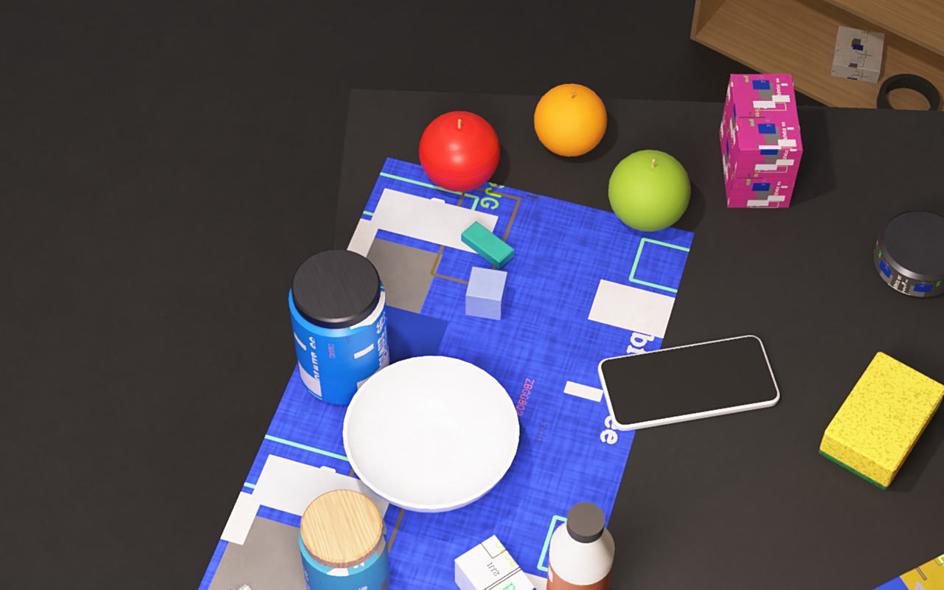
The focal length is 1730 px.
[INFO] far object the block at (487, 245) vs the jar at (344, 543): the block
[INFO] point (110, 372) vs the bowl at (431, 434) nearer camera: the bowl at (431, 434)
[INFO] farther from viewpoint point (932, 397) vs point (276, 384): point (276, 384)
